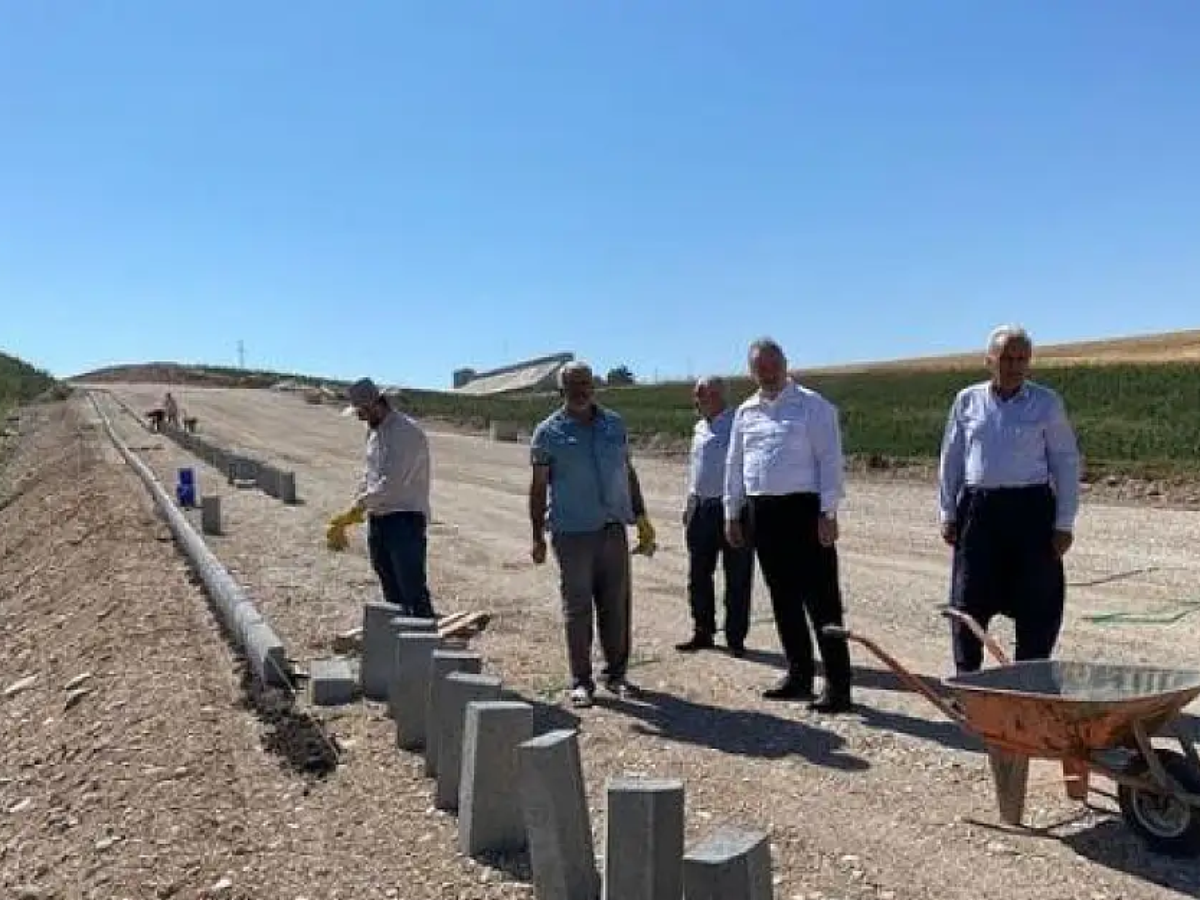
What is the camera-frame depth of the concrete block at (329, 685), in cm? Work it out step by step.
Edges: (306, 686), (358, 686)
Actual size across the view: about 29.2 cm
Size in the image = 358 - 306 = 52 px
Focal length: about 1440 px
Distance from the camera = focal length * actual size / size in the image = 1440 * 29.2 / 52 = 808.6 cm
